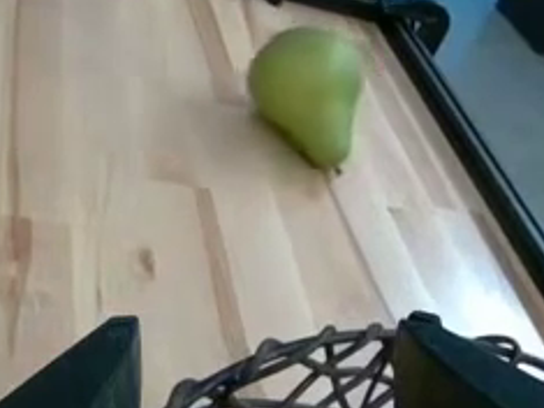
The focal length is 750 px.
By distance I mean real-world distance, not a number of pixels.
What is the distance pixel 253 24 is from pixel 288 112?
6.78 inches

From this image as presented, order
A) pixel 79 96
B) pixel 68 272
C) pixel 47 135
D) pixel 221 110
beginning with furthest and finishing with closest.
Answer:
pixel 221 110 > pixel 79 96 > pixel 47 135 > pixel 68 272

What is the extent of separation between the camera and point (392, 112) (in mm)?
632

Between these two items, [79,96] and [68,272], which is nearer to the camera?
[68,272]

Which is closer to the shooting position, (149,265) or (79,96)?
(149,265)

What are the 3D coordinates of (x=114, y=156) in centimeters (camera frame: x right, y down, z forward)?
(-9.5, -2.8, 44.8)

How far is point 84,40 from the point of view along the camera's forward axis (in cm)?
53.2

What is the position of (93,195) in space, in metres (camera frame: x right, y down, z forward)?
(-0.100, -0.005, 0.414)

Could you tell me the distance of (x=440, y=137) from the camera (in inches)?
24.91

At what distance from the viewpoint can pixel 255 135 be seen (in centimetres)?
52.7

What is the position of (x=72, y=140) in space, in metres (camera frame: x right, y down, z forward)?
(-0.119, -0.038, 0.444)

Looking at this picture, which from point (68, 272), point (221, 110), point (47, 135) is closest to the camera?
point (68, 272)

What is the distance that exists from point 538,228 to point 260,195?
0.691 feet

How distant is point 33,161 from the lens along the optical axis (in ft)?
1.363

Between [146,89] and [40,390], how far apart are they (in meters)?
0.453

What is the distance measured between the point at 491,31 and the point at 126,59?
10.519ft

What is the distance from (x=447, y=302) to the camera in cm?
47.0

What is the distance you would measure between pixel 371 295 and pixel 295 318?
0.060 meters

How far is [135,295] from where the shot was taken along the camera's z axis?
37.2 centimetres

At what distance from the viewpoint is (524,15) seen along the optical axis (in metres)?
3.567

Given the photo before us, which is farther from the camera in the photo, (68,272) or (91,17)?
(91,17)

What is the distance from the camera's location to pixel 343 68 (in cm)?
51.1
